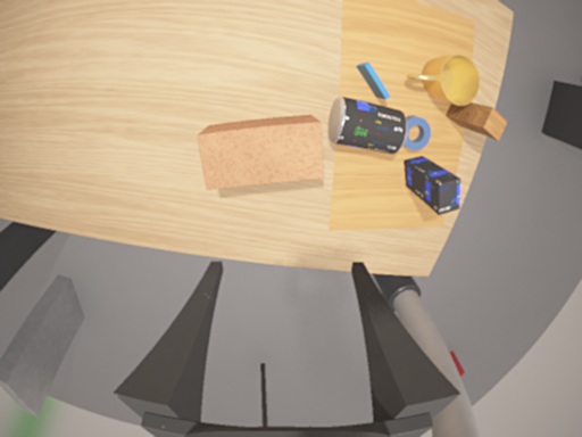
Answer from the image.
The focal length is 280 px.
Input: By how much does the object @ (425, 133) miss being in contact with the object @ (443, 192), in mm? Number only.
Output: 19
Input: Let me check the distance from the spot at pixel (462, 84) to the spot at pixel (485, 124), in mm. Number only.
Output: 105
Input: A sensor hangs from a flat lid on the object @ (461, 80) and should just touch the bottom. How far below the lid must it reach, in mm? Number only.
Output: 68
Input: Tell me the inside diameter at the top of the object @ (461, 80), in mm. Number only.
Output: 81
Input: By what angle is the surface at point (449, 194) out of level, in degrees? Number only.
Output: 0
